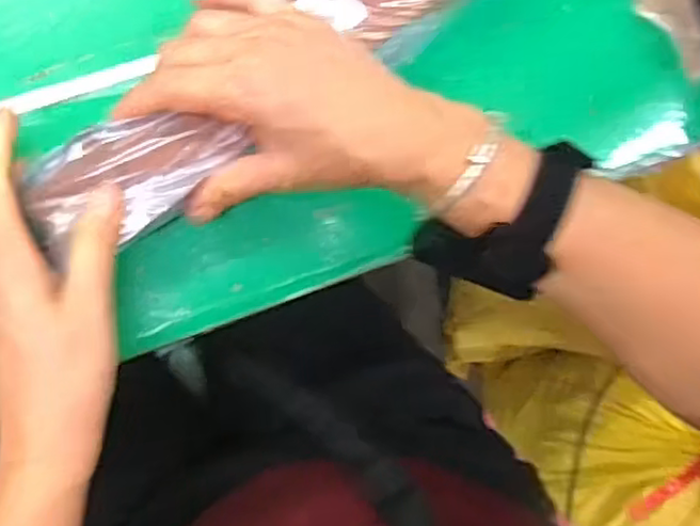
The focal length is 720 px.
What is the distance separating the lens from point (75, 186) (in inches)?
13.71

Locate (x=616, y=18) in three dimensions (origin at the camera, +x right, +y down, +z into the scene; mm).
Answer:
(161, -151, 450)

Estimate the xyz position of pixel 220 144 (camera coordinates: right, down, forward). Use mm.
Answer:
(-69, -62, 366)

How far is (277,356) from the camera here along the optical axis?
1.742ft

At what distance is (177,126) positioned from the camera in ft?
1.177

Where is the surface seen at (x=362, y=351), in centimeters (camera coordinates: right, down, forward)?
(0.7, 6.6, 54.8)

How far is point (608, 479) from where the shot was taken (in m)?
0.846

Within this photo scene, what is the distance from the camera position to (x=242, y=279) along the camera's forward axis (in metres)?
0.412

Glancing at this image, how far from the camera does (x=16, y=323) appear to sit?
31.3cm

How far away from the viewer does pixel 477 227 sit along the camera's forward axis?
13.43 inches

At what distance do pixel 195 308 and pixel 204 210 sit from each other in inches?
2.49

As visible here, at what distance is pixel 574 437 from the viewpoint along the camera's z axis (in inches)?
34.32

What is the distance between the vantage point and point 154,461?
0.527 metres

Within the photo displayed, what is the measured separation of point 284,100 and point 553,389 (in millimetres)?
673
